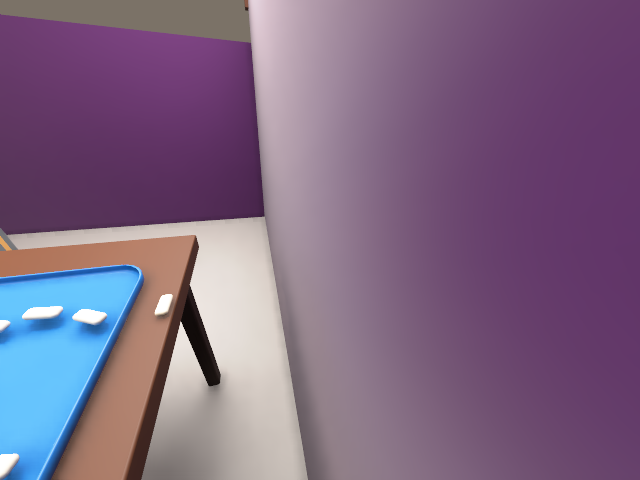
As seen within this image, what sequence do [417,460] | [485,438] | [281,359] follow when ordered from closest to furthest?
[485,438] → [417,460] → [281,359]

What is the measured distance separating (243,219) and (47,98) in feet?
4.757

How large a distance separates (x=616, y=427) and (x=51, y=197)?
2.770 metres

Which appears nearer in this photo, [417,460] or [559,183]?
[559,183]

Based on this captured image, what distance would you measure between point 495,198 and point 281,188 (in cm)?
68.5

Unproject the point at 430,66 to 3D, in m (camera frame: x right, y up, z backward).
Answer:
(0.052, 0.081, -0.109)

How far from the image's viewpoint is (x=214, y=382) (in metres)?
1.035

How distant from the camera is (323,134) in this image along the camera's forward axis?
0.273 metres

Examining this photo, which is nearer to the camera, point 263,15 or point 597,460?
point 597,460

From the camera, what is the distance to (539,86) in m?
0.070

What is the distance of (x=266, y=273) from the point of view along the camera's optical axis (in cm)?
167.0

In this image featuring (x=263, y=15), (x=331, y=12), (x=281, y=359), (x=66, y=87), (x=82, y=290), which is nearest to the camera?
(x=331, y=12)

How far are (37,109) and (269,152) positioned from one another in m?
1.728

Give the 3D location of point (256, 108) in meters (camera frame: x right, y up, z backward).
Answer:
(-0.487, 1.009, -1.790)

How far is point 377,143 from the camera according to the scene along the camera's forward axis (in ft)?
0.527

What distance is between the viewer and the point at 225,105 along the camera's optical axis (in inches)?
69.17

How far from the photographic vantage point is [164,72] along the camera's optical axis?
61.69 inches

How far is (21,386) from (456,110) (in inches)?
24.81

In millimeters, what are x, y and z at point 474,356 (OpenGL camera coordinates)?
(67, -51, -101)

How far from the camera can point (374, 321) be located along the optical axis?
0.192 m

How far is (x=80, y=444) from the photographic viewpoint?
1.011ft

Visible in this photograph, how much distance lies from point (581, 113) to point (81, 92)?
7.751 feet

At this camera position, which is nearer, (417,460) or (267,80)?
(417,460)
